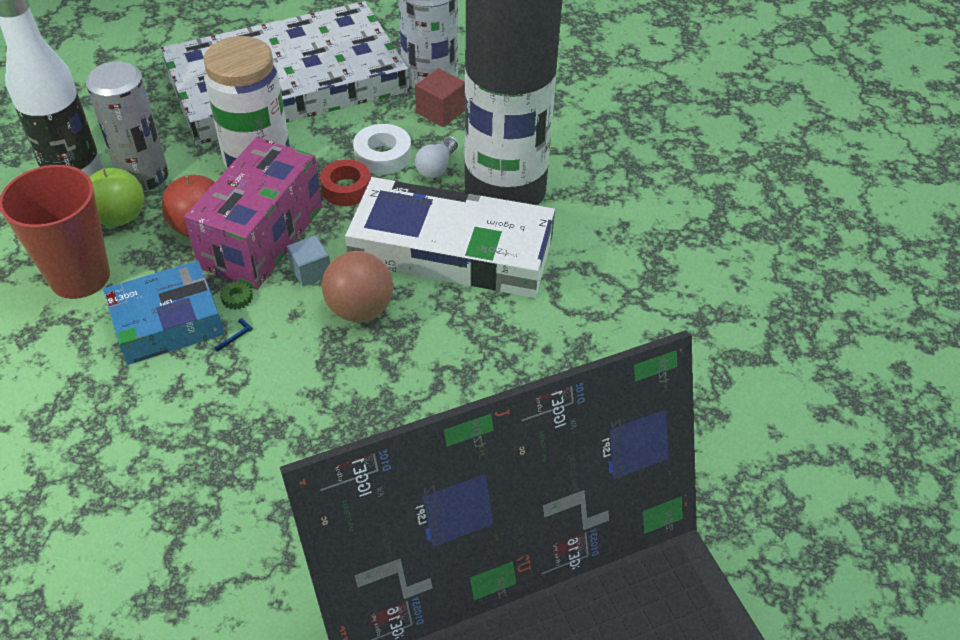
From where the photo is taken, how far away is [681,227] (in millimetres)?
1079

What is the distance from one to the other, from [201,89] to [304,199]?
225 mm

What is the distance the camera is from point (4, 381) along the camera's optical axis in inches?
36.92

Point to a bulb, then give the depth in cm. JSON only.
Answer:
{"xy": [435, 157], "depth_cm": 109.6}

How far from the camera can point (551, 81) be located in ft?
3.23

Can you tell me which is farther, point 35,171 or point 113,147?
point 113,147

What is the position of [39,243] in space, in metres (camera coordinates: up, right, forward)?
(0.069, -0.395, 0.931)

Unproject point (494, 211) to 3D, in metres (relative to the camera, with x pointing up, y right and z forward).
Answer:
(0.108, 0.014, 1.032)

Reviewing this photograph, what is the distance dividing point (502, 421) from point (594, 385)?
7.1 cm

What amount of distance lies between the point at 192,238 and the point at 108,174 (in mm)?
124

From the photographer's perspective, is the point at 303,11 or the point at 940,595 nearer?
the point at 940,595

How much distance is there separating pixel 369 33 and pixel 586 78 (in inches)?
10.39

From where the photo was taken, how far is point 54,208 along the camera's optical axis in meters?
0.99

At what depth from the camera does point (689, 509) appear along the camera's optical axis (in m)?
0.82

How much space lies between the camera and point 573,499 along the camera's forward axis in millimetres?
771

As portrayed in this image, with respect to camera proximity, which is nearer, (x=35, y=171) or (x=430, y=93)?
(x=35, y=171)

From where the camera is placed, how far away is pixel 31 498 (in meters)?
0.86

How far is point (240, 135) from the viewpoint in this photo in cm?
106.7
